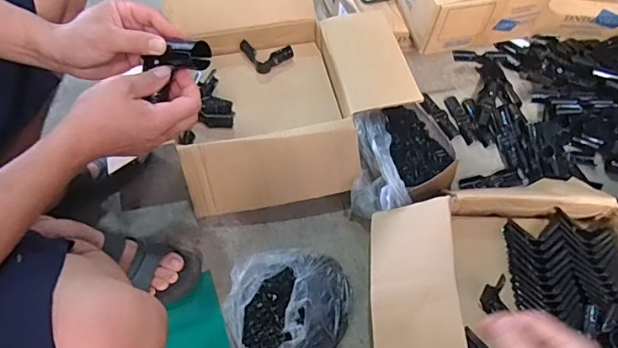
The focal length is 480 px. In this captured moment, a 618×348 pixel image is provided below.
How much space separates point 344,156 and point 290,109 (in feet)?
0.587

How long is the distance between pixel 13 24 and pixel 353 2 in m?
0.677

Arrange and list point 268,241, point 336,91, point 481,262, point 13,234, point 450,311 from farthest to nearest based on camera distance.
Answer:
1. point 336,91
2. point 268,241
3. point 481,262
4. point 450,311
5. point 13,234

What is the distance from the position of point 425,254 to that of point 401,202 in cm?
12.2

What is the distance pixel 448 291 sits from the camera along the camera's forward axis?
671 millimetres

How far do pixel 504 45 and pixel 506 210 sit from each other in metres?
0.524

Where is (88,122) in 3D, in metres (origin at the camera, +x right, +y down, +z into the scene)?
(-0.212, -0.050, 0.484)

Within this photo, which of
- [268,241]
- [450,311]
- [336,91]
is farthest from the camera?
[336,91]

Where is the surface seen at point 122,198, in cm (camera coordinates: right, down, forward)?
(-34.6, 4.6, 93.0)

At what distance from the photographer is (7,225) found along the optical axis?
44.7 centimetres

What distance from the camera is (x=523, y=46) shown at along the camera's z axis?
1123 millimetres

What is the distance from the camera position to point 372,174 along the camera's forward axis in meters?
0.863

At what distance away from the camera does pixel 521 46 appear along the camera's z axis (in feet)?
3.685

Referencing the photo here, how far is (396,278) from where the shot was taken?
0.715 metres

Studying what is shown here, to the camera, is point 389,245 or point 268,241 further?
point 268,241

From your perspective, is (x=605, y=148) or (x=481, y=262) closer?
(x=481, y=262)

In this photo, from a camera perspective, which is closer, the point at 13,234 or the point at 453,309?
the point at 13,234

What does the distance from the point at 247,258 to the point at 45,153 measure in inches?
14.96

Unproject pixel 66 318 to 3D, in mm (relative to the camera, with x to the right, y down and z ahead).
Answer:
(-196, 117, 407)

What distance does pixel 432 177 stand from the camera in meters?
0.856

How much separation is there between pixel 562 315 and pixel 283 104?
604 millimetres

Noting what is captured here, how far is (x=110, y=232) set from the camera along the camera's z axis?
2.885ft

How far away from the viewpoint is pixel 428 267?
2.281ft
